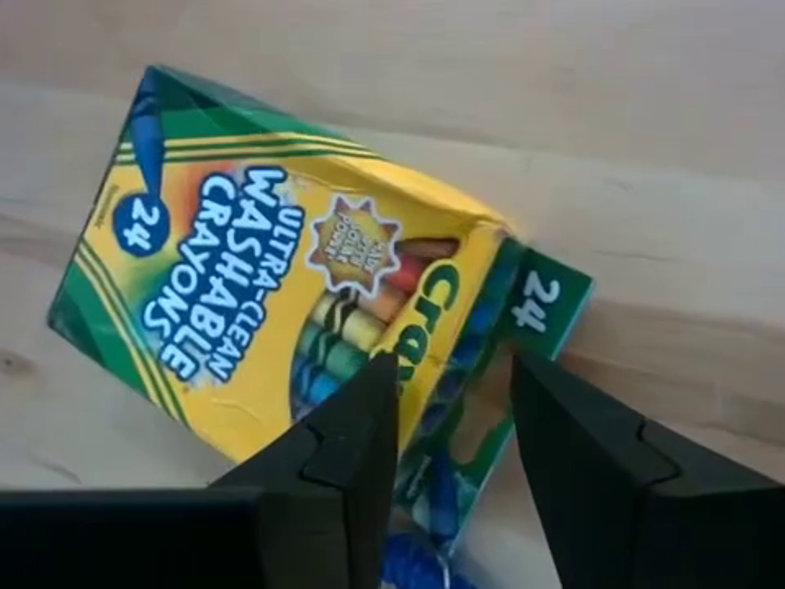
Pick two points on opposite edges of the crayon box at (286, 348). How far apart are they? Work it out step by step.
Actual span ~ 7.3 cm
Opposite edges: (232, 459), (380, 157)
Apparent span = sqrt((380 - 232)**2 + (459 - 157)**2) = 336 px
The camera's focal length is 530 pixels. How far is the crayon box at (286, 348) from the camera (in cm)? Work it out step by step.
Distance from the camera = focal length * actual span / apparent span = 530 * 7.3 / 336 = 11.5 cm
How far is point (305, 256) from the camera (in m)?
0.11
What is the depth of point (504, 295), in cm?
10.8
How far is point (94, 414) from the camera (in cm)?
16.9
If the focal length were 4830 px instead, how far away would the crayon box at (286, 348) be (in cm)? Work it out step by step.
Distance from the camera = focal length * actual span / apparent span = 4830 * 7.3 / 336 = 104.9 cm
